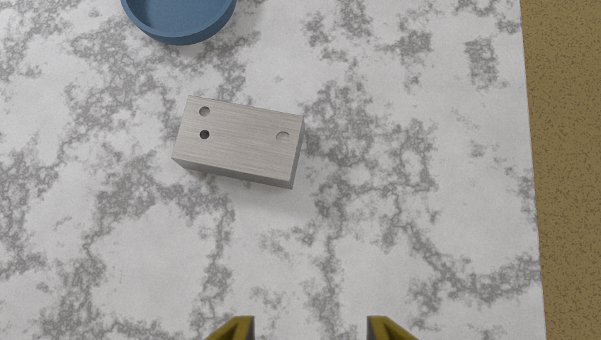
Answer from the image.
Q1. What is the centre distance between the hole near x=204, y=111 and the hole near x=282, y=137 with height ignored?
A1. ~6.9 centimetres

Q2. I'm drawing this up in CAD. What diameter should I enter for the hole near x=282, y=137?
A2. ~1.1 centimetres

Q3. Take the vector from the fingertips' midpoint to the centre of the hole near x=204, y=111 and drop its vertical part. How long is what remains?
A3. ~17.4 centimetres

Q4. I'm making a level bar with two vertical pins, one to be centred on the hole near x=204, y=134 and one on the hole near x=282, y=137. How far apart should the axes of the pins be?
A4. ~6.4 centimetres

